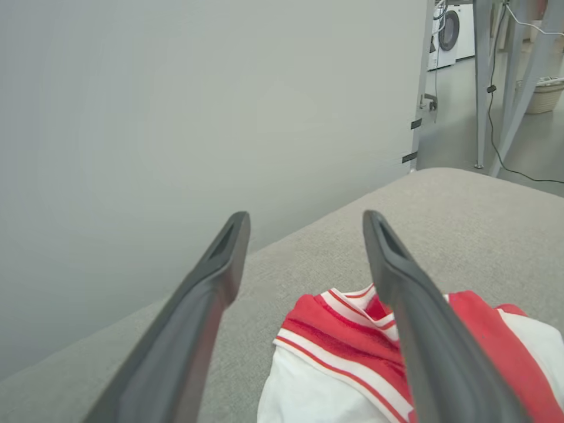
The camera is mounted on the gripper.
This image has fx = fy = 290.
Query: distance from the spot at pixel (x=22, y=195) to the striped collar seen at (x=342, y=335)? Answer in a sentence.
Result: They're about 471 mm apart.
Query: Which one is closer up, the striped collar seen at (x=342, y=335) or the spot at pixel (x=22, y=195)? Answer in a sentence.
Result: The nearer one is the striped collar seen at (x=342, y=335).
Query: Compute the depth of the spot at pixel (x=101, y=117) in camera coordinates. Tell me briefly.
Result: Estimated at 409 mm.
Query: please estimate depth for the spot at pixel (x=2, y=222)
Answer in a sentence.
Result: Its depth is about 412 mm.
